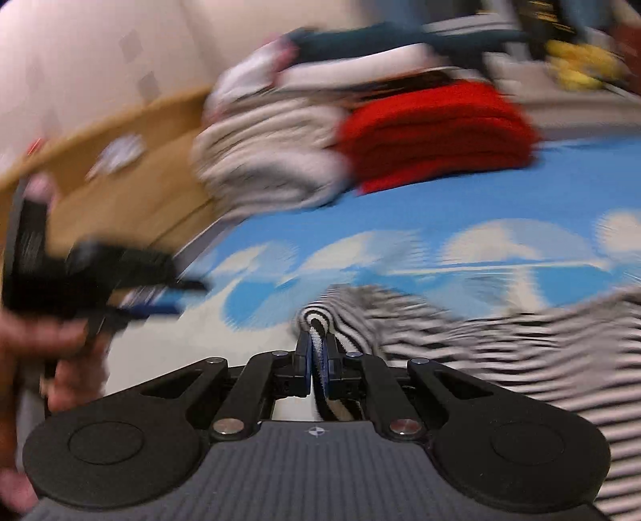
Estimate how far from the lens the point at (542,277) is.
0.346 metres
Tell me how far into the scene the point at (468,89) sits, measured from the camera.
0.664 metres
The point at (513,154) or the point at (497,314), farther from camera?
The point at (513,154)
please estimate depth for the point at (374,150)
0.807 metres
Guess how far the point at (378,103) is from the lens.
0.788 metres
How far back from the lens is the point at (173,84)?
1.179 metres
Judging from the image, how far is the point at (173,84) from the point at (513,154)?
1.506 metres
